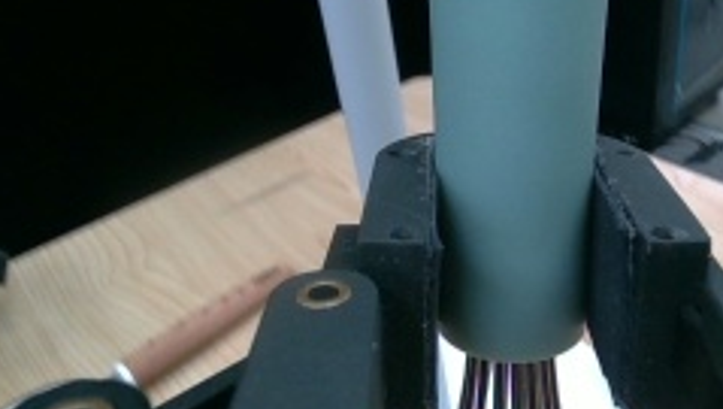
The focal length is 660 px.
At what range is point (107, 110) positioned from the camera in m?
1.165

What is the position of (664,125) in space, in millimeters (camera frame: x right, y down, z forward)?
(790, -204, 1611)

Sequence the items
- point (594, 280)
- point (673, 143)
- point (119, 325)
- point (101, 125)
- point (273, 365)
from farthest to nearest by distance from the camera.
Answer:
point (673, 143), point (101, 125), point (119, 325), point (594, 280), point (273, 365)

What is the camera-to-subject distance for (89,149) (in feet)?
3.852

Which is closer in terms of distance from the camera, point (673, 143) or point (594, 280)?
point (594, 280)

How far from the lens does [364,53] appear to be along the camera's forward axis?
19.3 centimetres

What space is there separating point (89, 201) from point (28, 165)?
0.371 feet

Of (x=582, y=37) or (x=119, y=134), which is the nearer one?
(x=582, y=37)

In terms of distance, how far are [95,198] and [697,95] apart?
4.991 ft

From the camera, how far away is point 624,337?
7.7 centimetres

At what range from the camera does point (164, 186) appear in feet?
4.184

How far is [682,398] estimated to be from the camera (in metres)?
0.076

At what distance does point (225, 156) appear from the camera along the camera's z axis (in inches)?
51.87

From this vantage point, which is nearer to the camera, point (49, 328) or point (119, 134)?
point (49, 328)

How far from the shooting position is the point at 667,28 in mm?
1414

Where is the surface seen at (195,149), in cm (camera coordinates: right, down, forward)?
(-30.0, -10.3, 127.8)

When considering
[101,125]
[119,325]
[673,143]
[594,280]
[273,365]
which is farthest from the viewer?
[673,143]

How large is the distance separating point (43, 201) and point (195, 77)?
0.316m

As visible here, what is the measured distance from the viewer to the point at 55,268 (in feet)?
1.764

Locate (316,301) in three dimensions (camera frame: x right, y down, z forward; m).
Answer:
(-0.004, 0.010, 0.073)

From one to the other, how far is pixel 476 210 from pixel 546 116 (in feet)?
0.052

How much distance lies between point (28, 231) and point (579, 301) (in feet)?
3.994
